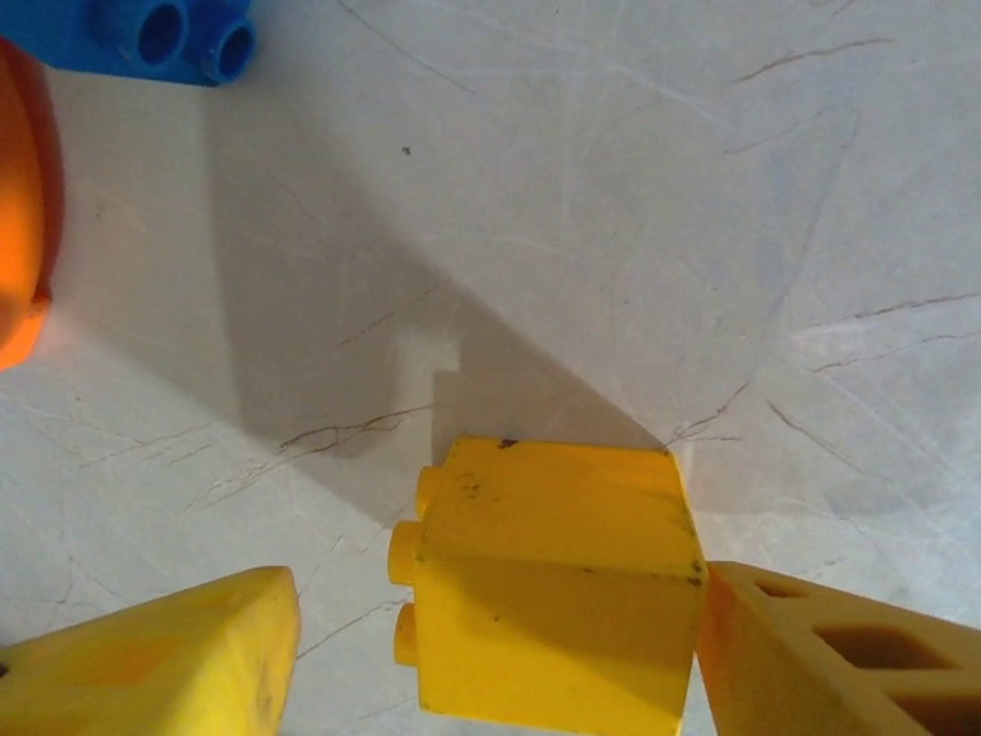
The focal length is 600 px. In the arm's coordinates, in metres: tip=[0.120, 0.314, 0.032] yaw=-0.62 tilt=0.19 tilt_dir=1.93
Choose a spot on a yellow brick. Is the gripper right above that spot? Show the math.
Yellow brick: at (549, 558)
Where the gripper would land: (492, 597)
Error right in the picture ≈ 0.008 m
Error up in the picture ≈ 0.016 m
Picture right, in the arm's axes = (cos(yaw), sin(yaw)) = (cos(-0.62), sin(-0.62)) = (0.814, -0.581)
Picture up, in the arm's axes = (-sin(yaw), cos(yaw)) = (0.581, 0.814)
Move = error right × picture right + error up × picture up = 0.008 × (0.814, -0.581) + 0.016 × (0.581, 0.814) = (0.016, 0.008) m
New position = tip + move = (0.120, 0.314) + (0.016, 0.008) = (0.136, 0.322) m
Length of the move = √(0.016² + 0.008²) = 0.018 m
Lined up (within 0.02 m)? 0.018 < 0.02, so yes
